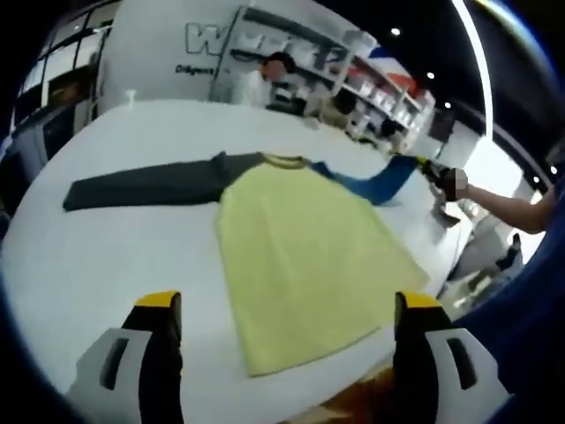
Query: Please determine how far apart the yellow garment at pixel column 309, row 256 and the surface at column 287, row 170 are.
Result: 9.8 inches.
Query: Looking at this photo, what's the depth of the yellow garment at pixel column 309, row 256?
Result: 10.5 inches.
Query: what is distance of the surface at column 413, row 145 to the camera
Result: 158.9 inches.
Query: How far is the surface at column 333, row 66 from where the picture was taken?
Result: 92.7 inches.
